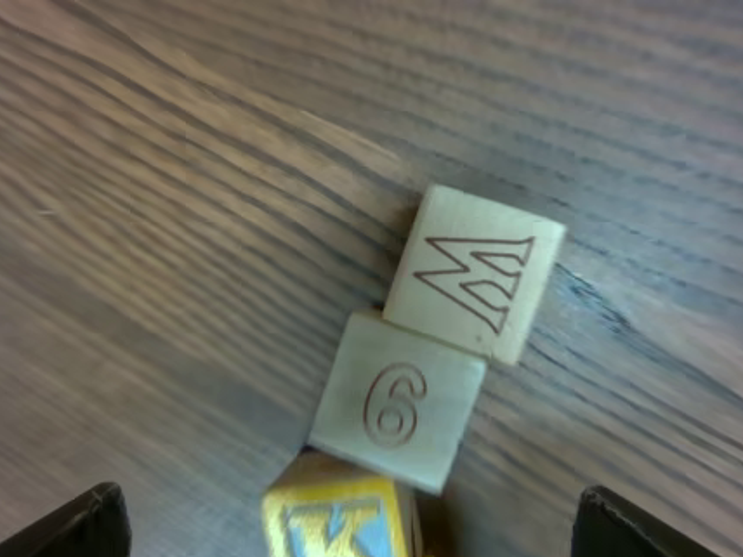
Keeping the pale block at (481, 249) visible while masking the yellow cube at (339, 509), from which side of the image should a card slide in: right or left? Left
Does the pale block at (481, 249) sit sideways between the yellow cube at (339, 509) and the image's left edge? No
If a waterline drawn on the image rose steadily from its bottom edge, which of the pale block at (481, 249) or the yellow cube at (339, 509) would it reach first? The yellow cube
